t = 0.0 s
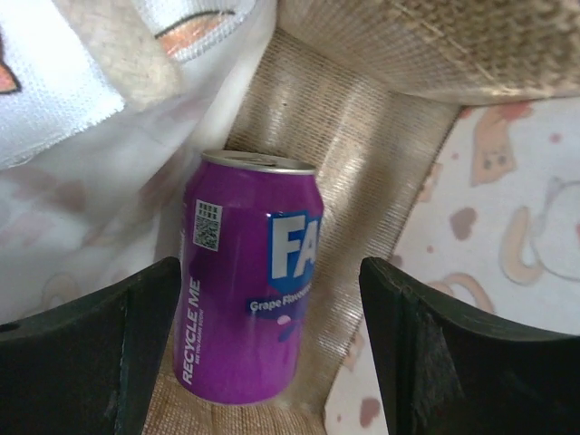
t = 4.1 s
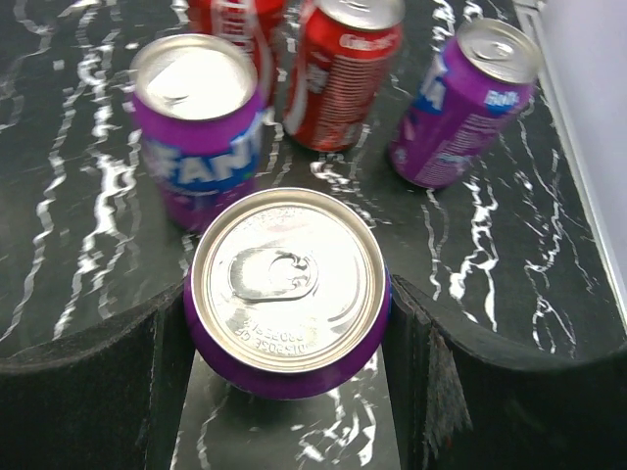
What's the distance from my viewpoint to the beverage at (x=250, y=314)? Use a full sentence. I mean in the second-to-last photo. Looking through the camera, the beverage at (x=250, y=314) is about 138 mm away.
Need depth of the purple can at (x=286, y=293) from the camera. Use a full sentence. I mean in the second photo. Judging by eye, the purple can at (x=286, y=293) is 104 mm from the camera.
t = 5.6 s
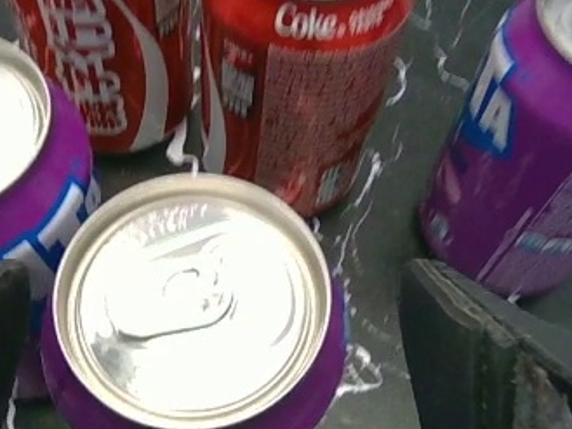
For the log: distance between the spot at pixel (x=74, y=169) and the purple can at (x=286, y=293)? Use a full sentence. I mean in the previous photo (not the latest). The 3D distance between the spot at pixel (x=74, y=169) and the purple can at (x=286, y=293) comes to 241 mm.
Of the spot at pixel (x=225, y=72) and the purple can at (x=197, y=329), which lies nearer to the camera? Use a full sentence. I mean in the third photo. Comparing the spot at pixel (x=225, y=72) and the purple can at (x=197, y=329), the smaller distance from the camera belongs to the purple can at (x=197, y=329).
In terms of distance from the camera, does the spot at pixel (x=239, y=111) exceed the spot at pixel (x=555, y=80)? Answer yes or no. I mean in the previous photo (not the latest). No.
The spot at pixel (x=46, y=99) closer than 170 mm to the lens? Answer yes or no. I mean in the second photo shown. No.
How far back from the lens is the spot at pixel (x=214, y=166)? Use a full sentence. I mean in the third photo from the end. The depth of the spot at pixel (x=214, y=166) is 135 mm.
